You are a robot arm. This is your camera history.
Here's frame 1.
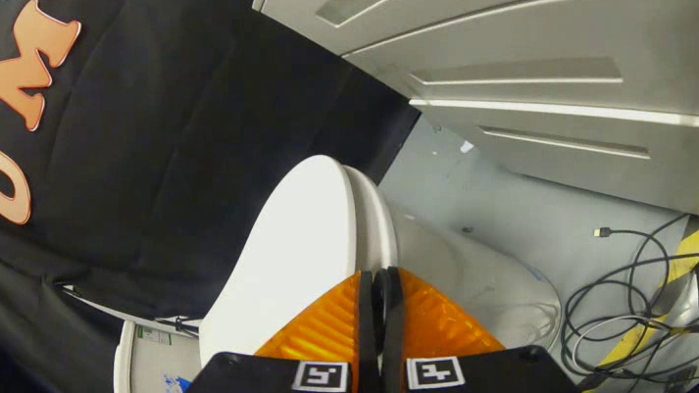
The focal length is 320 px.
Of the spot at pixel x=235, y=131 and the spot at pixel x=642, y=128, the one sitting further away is the spot at pixel x=235, y=131.
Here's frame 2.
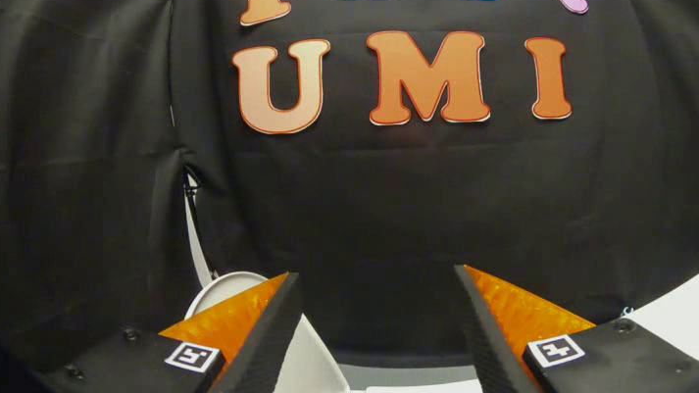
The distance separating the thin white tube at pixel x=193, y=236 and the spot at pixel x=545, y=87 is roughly one thousand four hundred forty millimetres.
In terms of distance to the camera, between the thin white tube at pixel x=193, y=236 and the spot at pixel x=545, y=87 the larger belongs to the thin white tube at pixel x=193, y=236.
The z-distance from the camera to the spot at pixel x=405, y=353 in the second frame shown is one thousand two hundred sixty-three millimetres.
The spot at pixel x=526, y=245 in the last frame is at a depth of one thousand forty-one millimetres.
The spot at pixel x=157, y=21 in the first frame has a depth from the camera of six hundred five millimetres.
